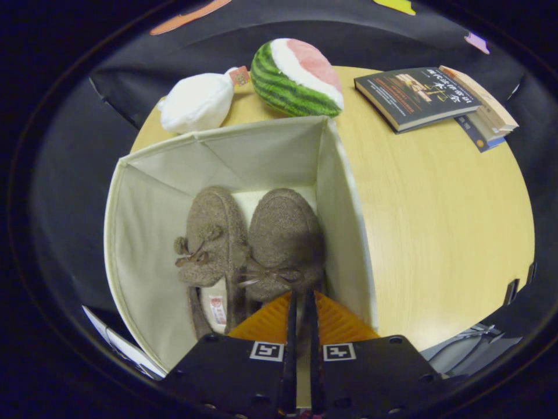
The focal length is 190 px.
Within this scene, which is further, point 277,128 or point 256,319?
point 277,128

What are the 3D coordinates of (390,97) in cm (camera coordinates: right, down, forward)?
(19.7, -25.1, 24.5)

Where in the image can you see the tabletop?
(434, 222)

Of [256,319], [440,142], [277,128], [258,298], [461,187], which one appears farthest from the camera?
[440,142]

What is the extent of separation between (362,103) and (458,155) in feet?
0.816

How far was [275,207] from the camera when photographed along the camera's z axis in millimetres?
204

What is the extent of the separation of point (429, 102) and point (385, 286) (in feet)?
1.301

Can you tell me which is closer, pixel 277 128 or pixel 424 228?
pixel 277 128

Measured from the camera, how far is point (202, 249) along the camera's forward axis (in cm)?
19.8

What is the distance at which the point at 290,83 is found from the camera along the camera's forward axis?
0.205m

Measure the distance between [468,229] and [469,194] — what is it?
0.082m

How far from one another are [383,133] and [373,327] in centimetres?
34.2

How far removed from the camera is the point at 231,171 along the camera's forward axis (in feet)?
0.619

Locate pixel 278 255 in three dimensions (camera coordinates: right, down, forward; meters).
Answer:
(-0.002, 0.054, 0.185)

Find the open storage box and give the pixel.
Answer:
[156, 198]

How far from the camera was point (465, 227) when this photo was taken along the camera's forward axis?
20.4 centimetres

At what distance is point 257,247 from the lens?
0.651ft

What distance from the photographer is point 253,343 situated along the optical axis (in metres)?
0.063

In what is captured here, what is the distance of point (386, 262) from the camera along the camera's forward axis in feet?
0.738
